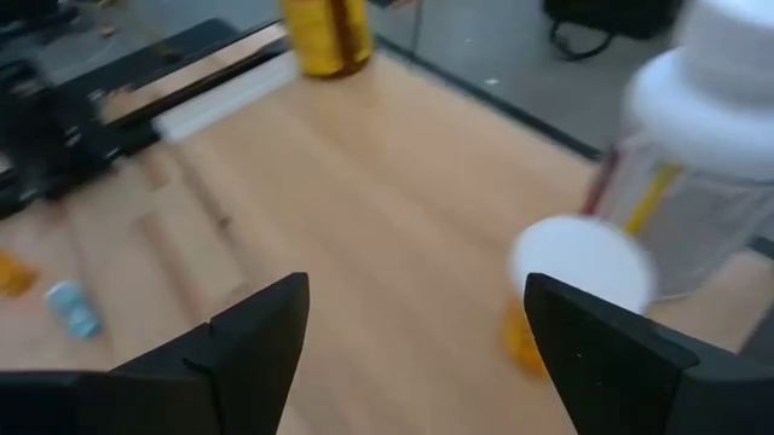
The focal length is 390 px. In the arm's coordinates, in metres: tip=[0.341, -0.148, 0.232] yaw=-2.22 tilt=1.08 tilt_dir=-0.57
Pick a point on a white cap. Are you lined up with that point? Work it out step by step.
White cap: pixel (573, 248)
Where the gripper would land, going straight down: (436, 391)
Offset right in the image ~ 0.055 m
Offset up in the image ~ 0.028 m
Image right, in the arm's axes = (cos(yaw), sin(yaw)) = (cos(-2.22), sin(-2.22)) = (-0.605, -0.797)
Image up, in the arm's axes = (-sin(yaw), cos(yaw)) = (0.797, -0.605)
Move = offset right * image right + offset up * image up = 0.055 * (-0.605, -0.797) + 0.028 * (0.797, -0.605) = (-0.011, -0.061) m
New position = tip + move = (0.341, -0.148) + (-0.011, -0.061) = (0.330, -0.209) m
Length of the move = sqrt((-0.011)**2 + (-0.061)**2) = 0.062 m
Lined up (within 0.02 m)? 0.062 >= 0.02, so no
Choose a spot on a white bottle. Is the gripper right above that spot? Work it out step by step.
White bottle: pixel (683, 189)
Where the gripper would land, going straight down: (436, 391)
Offset right in the image ~ 0.094 m
Offset up in the image ~ 0.041 m
Image right, in the arm's axes = (cos(yaw), sin(yaw)) = (cos(-2.22), sin(-2.22)) = (-0.605, -0.797)
Image up, in the arm's axes = (-sin(yaw), cos(yaw)) = (0.797, -0.605)
Move = offset right * image right + offset up * image up = 0.094 * (-0.605, -0.797) + 0.041 * (0.797, -0.605) = (-0.024, -0.100) m
New position = tip + move = (0.341, -0.148) + (-0.024, -0.100) = (0.317, -0.248) m
Length of the move = sqrt((-0.024)**2 + (-0.100)**2) = 0.103 m
Lined up (within 0.02 m)? 0.103 >= 0.02, so no
